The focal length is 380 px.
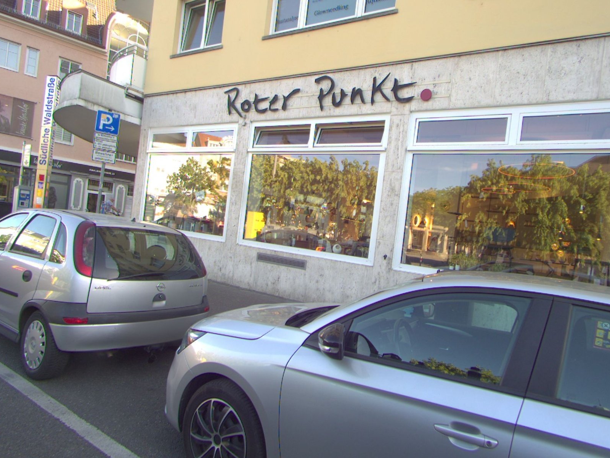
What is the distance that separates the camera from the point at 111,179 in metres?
26.1

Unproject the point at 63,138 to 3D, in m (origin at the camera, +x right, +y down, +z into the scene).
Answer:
(-15.13, -5.44, 24.75)

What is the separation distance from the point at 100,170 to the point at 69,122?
15.4 m

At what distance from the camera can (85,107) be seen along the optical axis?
374 inches

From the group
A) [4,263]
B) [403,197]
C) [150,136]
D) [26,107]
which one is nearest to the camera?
[4,263]

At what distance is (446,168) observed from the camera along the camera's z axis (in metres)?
11.2

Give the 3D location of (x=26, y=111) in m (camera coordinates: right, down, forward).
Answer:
(-16.39, -6.63, 23.37)

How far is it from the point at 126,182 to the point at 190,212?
769 inches

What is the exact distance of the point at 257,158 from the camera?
8.61 m

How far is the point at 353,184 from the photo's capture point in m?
12.4

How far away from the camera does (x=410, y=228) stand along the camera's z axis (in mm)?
6515

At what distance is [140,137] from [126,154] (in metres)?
5.10

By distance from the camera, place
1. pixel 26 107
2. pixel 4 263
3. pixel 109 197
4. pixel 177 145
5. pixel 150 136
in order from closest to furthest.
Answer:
pixel 4 263 → pixel 150 136 → pixel 177 145 → pixel 26 107 → pixel 109 197

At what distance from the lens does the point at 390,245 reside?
6.39 meters

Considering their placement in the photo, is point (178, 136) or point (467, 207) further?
point (467, 207)

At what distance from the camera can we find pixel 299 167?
53.3 feet

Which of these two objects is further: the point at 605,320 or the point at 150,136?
the point at 150,136

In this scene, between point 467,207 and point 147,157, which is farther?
point 467,207

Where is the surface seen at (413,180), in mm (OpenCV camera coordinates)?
(1953, -834, 6649)

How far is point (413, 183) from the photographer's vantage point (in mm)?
6566

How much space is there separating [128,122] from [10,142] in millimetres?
17851

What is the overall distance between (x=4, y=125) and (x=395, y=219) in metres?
25.6

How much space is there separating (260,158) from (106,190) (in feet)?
70.9
